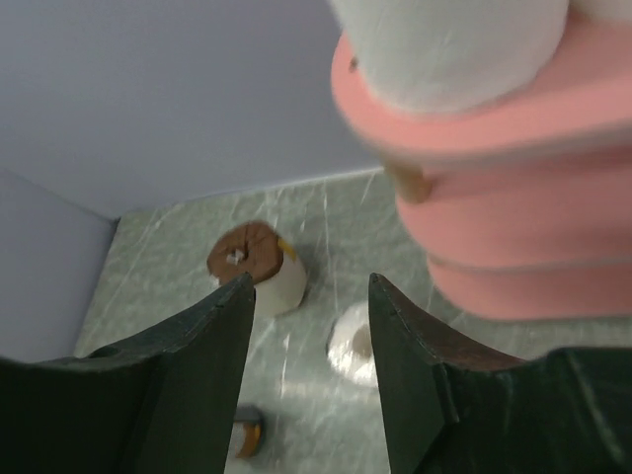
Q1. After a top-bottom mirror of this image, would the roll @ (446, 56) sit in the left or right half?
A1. right

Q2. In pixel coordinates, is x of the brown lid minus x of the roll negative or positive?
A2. negative

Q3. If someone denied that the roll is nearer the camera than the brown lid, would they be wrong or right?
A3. wrong

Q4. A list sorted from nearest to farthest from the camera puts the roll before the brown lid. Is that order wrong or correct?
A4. correct

